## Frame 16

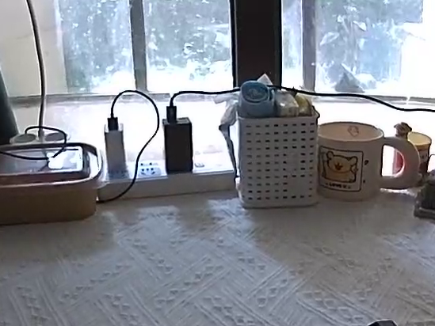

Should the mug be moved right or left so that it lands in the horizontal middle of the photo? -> left
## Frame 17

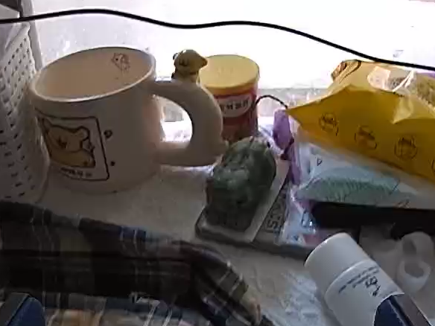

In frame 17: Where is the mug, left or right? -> left
